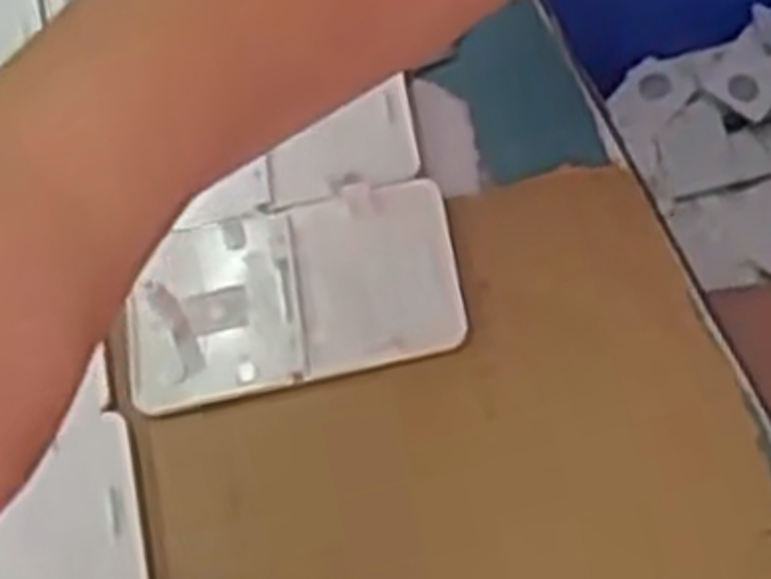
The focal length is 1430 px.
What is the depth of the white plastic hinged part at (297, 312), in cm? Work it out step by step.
Edges: (124, 334), (455, 258)
Physical size: about 8.9 cm
Size in the image = sqrt((455 - 124)^2 + (334 - 258)^2) = 340 px
Depth = focal length * physical size / size in the image = 1430 * 8.9 / 340 = 37.4 cm
